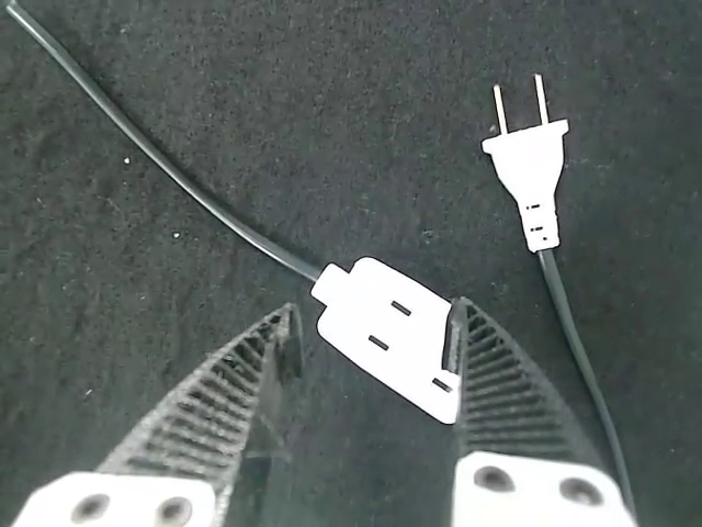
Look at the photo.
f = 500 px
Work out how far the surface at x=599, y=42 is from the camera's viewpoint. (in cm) About 16.3 cm.
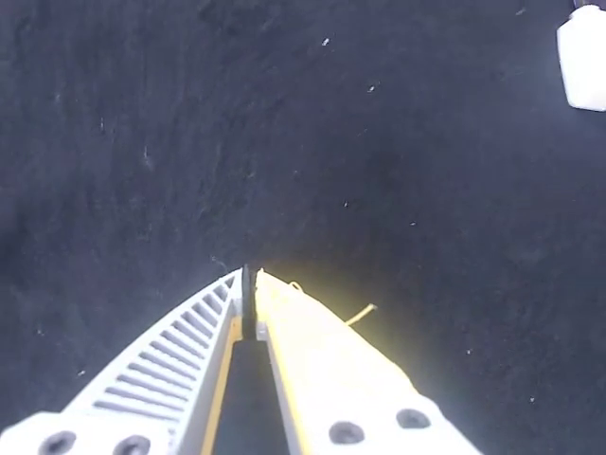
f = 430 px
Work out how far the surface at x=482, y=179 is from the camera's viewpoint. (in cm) About 21.0 cm.
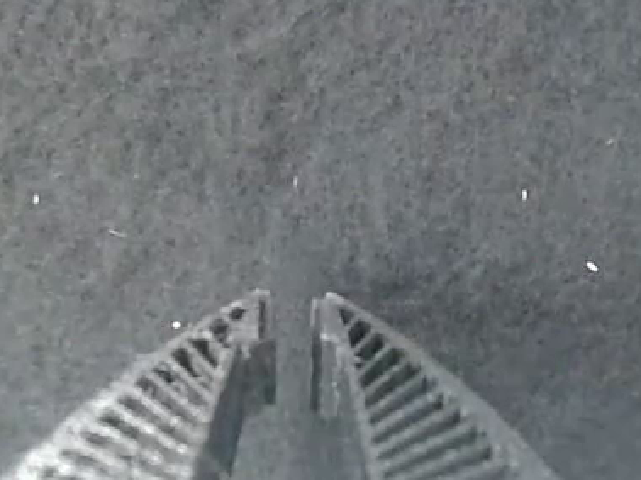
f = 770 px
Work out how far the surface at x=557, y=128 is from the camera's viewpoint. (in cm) About 13.2 cm.
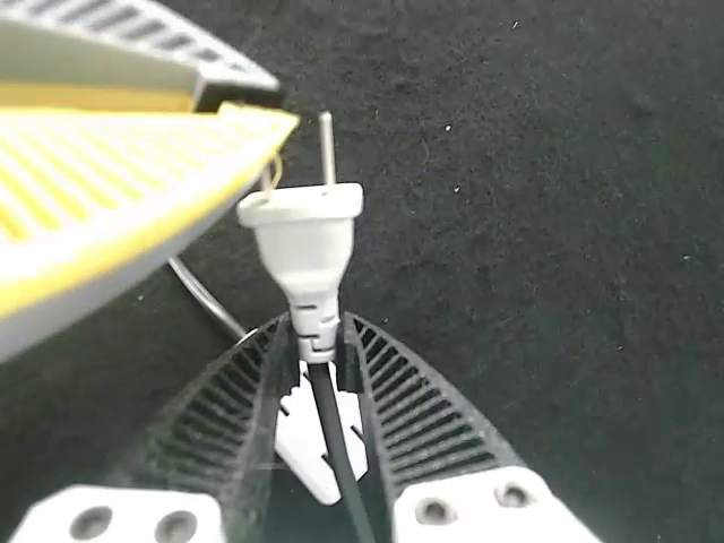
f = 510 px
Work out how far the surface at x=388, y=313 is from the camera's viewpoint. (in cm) About 19.2 cm.
